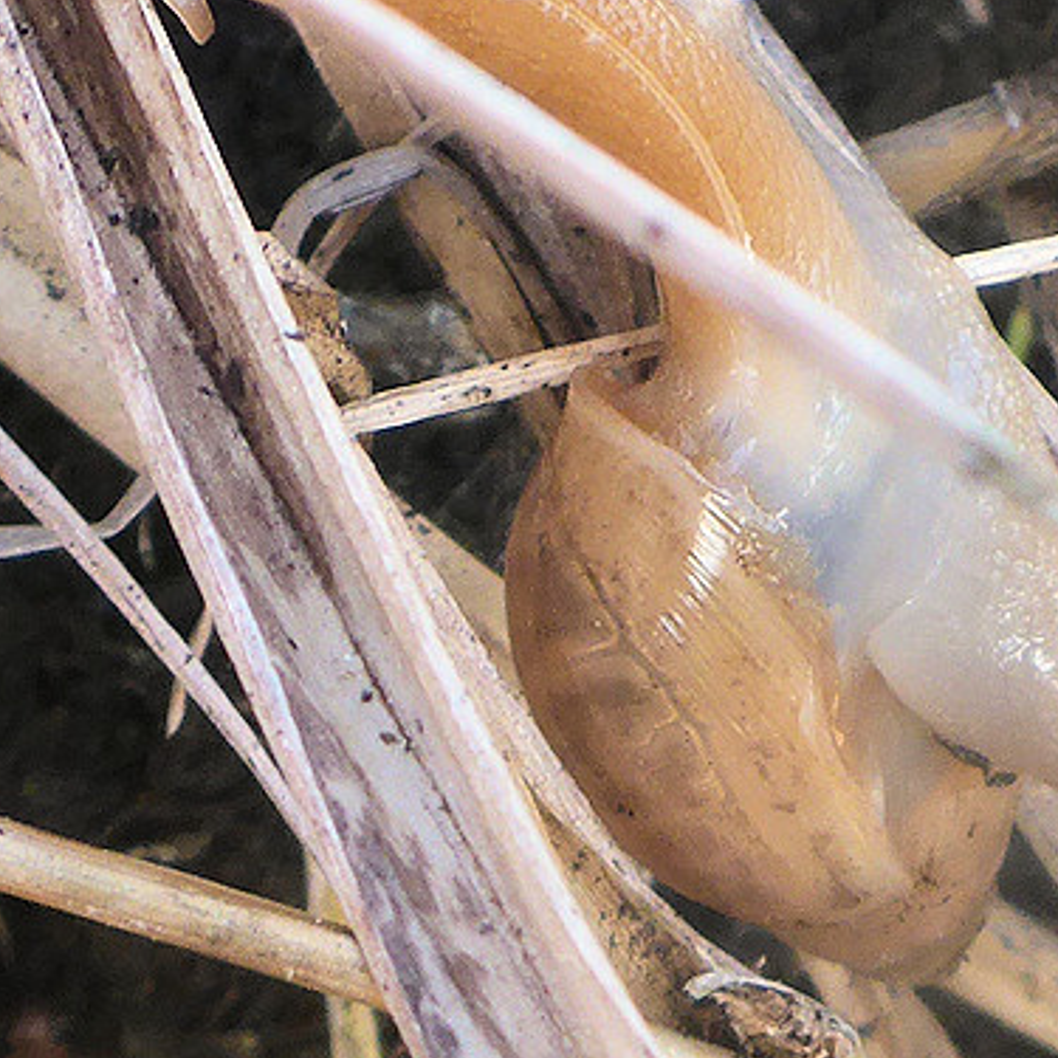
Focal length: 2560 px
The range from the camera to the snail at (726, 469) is one hundred eight millimetres.
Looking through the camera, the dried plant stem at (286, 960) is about one hundred two millimetres away.
